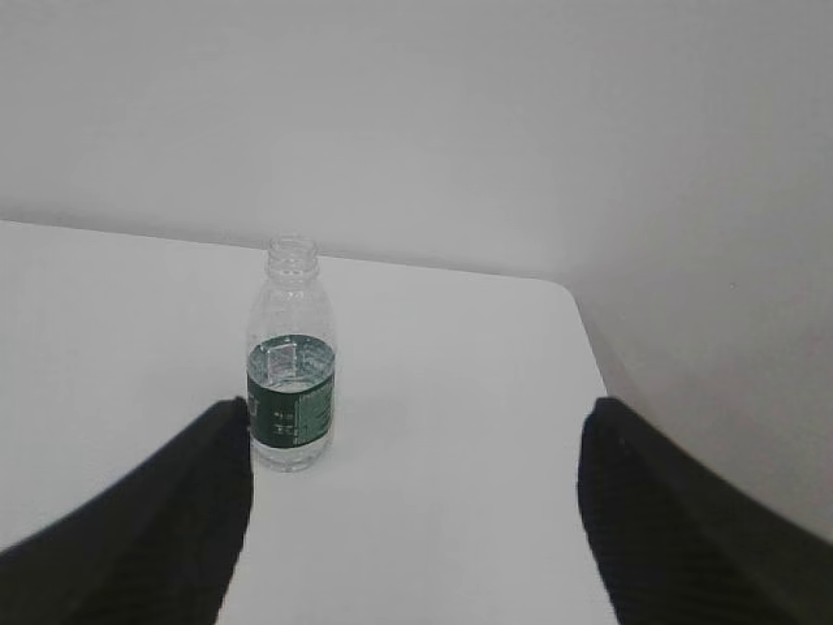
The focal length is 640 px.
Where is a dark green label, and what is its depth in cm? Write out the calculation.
Location: (288, 417)
Edge pixels: (249, 391), (333, 391)
Size in the image = 333 - 249 = 84 px
Physical size ≈ 5.7 cm
Distance from the camera = focal length · physical size / size in the image = 640 · 5.7 / 84 = 43.4 cm
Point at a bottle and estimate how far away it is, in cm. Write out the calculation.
Location: (290, 337)
Edge pixels: (247, 353), (335, 353)
Size in the image = 335 - 247 = 88 px
Physical size ≈ 5.8 cm
Distance from the camera = focal length · physical size / size in the image = 640 · 5.8 / 88 = 42.2 cm
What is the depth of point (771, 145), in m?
0.607
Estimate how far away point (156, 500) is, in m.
0.088
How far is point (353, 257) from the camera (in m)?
0.704
